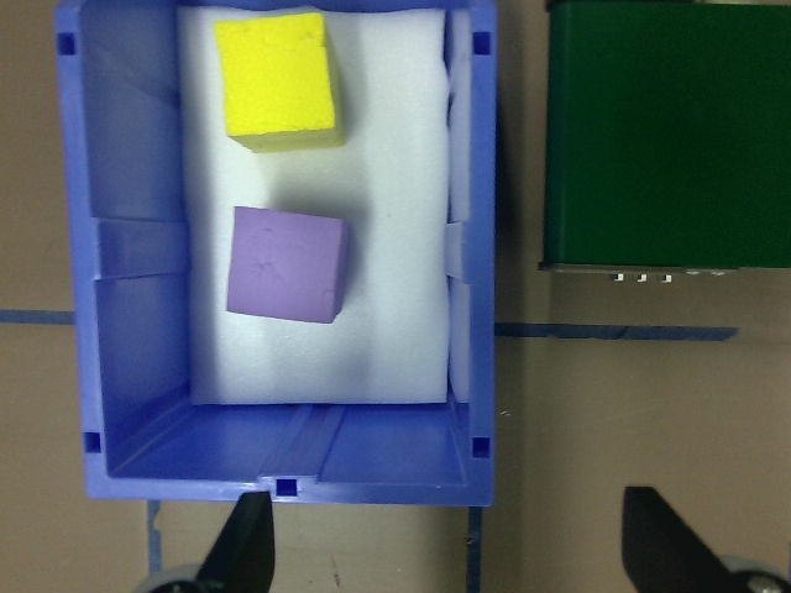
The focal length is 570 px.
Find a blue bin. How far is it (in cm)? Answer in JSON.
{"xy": [152, 445], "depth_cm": 31.7}
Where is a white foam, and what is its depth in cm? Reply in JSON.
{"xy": [383, 352], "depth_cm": 37.0}
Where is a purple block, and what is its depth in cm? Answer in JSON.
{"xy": [287, 274], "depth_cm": 31.6}
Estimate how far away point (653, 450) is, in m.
0.395
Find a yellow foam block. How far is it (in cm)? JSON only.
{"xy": [276, 58], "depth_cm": 30.3}
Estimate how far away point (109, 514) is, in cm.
43.7
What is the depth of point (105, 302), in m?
0.291
